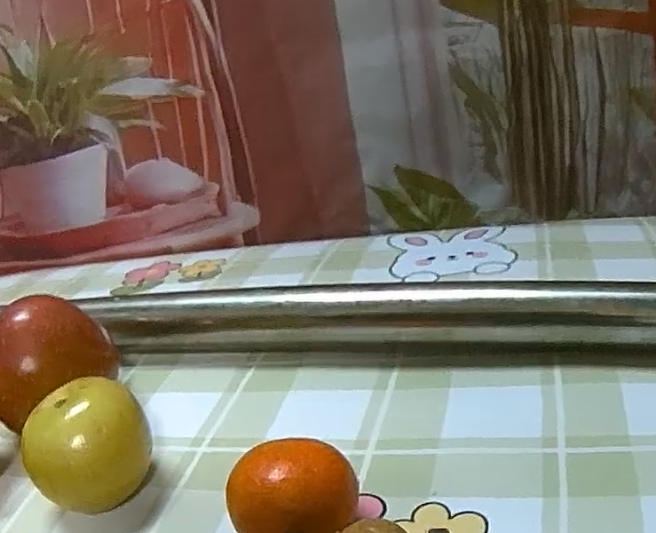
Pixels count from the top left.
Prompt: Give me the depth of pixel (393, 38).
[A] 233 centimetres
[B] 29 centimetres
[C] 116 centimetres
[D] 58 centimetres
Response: D

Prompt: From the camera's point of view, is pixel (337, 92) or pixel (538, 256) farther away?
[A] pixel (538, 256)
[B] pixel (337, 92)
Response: B

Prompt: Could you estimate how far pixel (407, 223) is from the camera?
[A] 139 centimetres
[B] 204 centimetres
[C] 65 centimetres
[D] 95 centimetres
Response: C

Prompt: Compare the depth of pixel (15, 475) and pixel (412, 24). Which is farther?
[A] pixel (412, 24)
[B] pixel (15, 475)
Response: A

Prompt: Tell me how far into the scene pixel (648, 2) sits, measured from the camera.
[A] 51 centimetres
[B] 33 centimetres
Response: A

